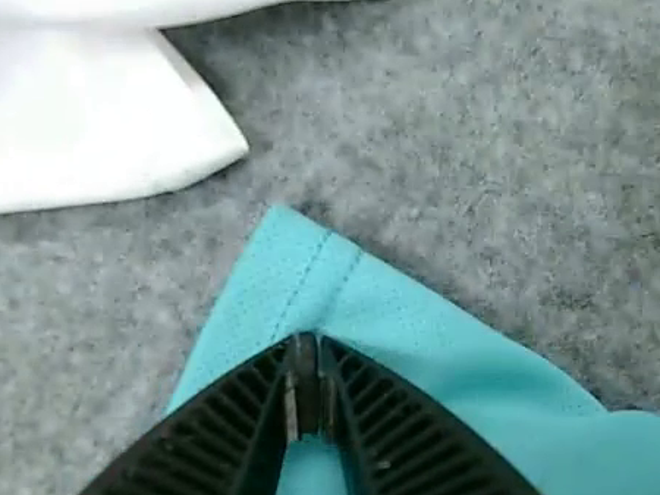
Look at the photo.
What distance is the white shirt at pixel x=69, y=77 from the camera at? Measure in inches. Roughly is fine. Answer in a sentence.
Its depth is about 5 inches.
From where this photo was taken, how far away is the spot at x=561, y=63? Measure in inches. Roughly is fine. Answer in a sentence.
The spot at x=561, y=63 sits about 5 inches away.
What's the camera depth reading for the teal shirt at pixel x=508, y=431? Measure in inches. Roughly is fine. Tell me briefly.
5 inches or so.
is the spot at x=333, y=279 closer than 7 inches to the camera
Yes
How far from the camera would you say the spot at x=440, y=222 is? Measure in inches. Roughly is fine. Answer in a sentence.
The camera is 5 inches from the spot at x=440, y=222.
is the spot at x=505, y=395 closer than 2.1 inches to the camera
No
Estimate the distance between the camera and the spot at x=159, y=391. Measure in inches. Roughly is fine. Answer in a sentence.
It's about 5 inches away.
